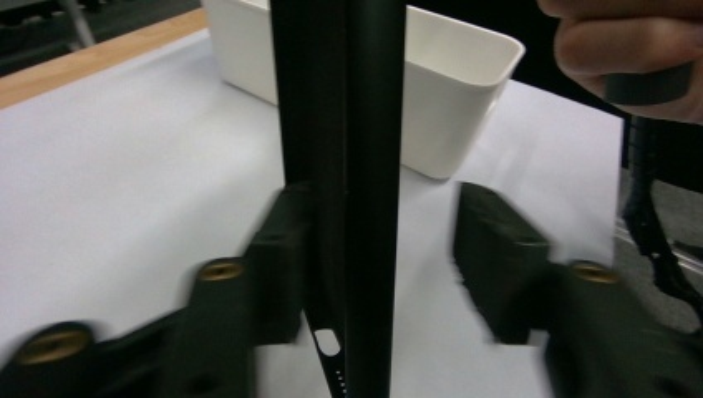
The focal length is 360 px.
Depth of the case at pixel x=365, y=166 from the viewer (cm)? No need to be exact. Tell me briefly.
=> The distance from the camera to the case at pixel x=365, y=166 is 6 cm.
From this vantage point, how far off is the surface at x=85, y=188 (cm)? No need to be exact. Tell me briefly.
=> The camera is separated from the surface at x=85, y=188 by 26 cm.
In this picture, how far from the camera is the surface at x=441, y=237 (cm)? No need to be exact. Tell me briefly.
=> The surface at x=441, y=237 sits 26 cm from the camera.
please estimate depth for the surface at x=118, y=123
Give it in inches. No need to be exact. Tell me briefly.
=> Seen from the camera, the surface at x=118, y=123 lies at a depth of 13 in.
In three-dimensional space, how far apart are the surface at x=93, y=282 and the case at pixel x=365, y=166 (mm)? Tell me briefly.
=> As the crow flies, the surface at x=93, y=282 to the case at pixel x=365, y=166 is 226 mm.
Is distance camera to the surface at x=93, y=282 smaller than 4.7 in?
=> No.
